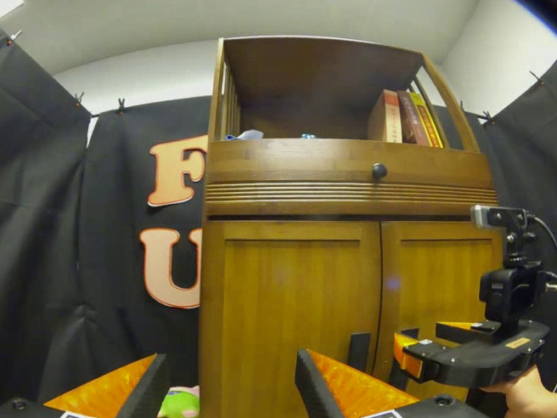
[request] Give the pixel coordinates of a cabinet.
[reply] (346, 296)
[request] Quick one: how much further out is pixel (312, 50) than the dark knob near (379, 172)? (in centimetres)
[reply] 22.1
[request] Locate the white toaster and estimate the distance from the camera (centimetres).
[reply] Not visible
